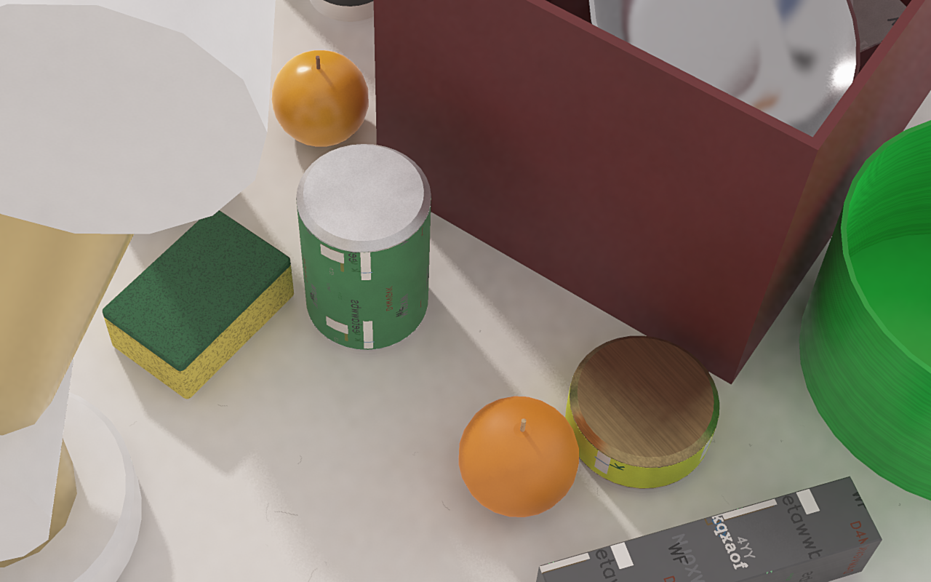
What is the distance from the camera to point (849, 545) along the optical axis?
0.777 metres

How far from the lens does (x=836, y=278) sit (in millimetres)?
809

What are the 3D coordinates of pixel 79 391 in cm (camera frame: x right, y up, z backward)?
(-22.4, -5.9, -86.1)

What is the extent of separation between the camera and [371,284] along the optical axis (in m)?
0.821

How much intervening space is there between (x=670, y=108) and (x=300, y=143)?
12.32 inches

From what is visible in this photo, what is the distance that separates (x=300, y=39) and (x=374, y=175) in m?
0.239

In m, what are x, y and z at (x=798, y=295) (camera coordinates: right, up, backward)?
(0.206, -0.003, -0.917)

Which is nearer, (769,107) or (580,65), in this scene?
(580,65)

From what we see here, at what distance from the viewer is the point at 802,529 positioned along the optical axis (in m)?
0.781

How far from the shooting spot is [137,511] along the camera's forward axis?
801mm

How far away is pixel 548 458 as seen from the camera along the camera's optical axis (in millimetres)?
785

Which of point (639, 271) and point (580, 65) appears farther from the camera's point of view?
point (639, 271)

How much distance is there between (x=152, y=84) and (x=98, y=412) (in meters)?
0.421

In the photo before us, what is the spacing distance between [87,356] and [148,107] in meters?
0.462

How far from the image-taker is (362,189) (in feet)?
2.664

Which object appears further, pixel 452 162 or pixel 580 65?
pixel 452 162

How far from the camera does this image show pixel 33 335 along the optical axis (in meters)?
0.583
